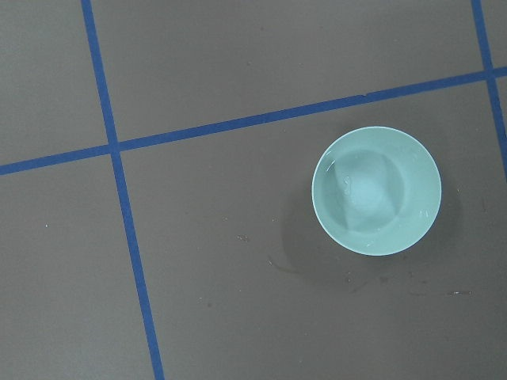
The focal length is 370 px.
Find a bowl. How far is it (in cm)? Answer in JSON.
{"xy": [416, 171], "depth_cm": 36.7}
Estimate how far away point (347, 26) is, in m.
0.386
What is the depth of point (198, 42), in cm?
38.7
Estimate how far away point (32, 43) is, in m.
0.388
